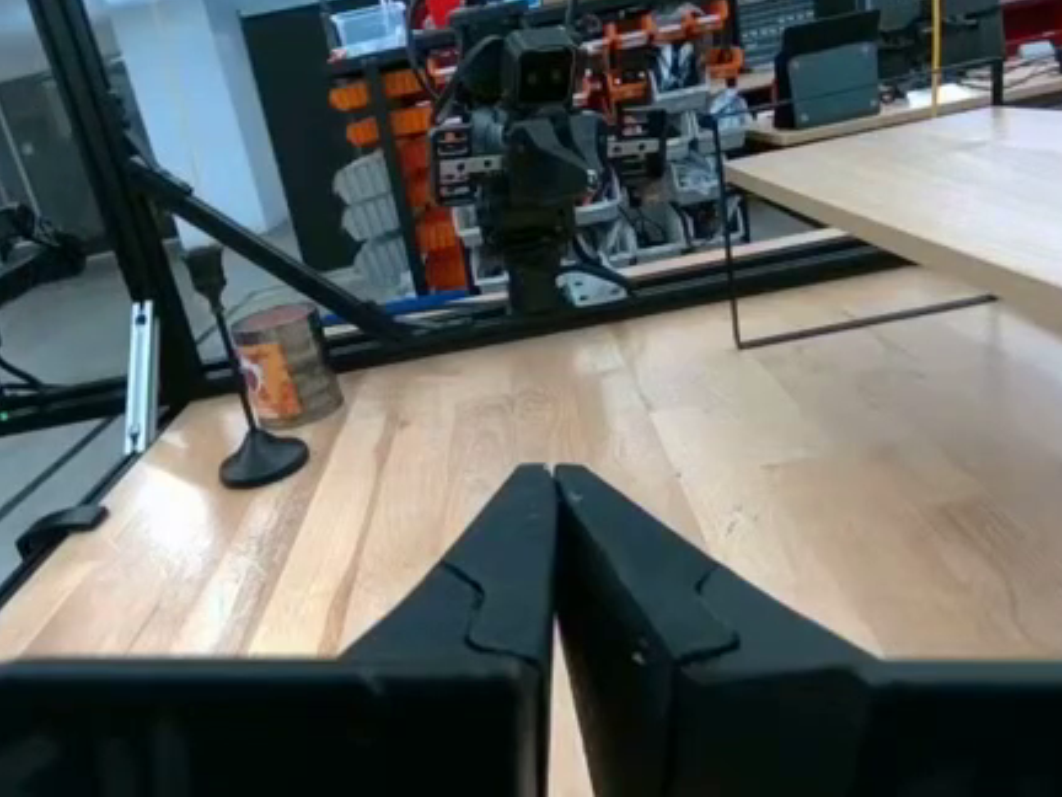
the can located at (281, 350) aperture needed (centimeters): 6.9
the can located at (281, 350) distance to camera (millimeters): 657
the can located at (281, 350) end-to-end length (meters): 0.102
